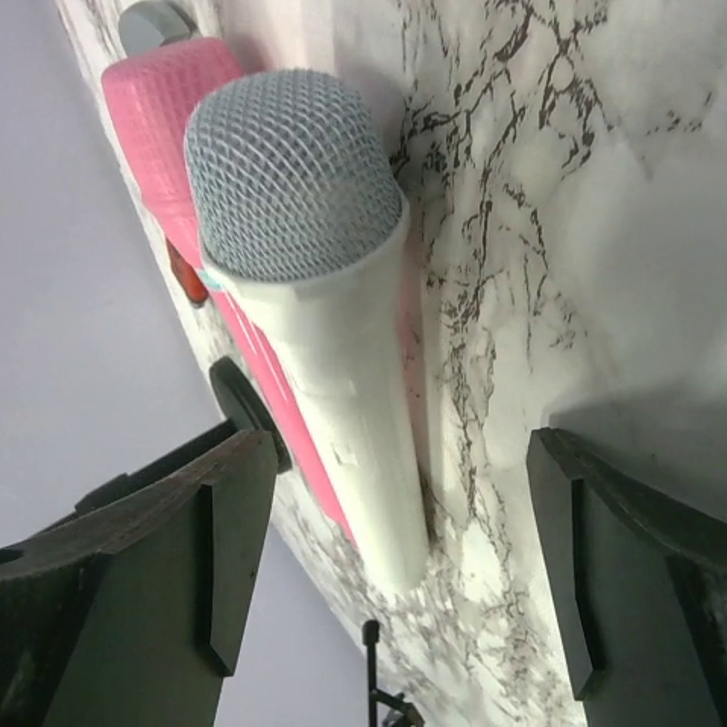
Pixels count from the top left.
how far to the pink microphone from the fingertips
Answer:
11.6 centimeters
